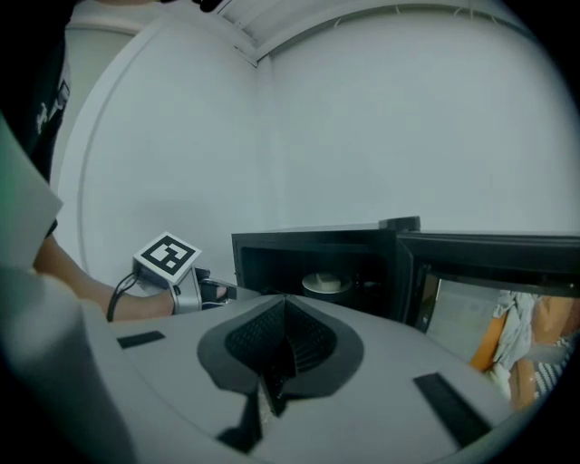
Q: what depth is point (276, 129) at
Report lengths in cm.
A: 80.2 centimetres
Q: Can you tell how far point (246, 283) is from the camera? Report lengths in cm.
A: 34.1 centimetres
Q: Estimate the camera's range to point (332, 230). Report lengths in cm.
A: 20.4 centimetres
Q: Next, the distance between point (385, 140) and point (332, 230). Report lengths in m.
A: 0.634 metres
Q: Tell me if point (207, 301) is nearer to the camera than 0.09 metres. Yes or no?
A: No
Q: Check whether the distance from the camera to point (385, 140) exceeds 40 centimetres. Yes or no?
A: Yes
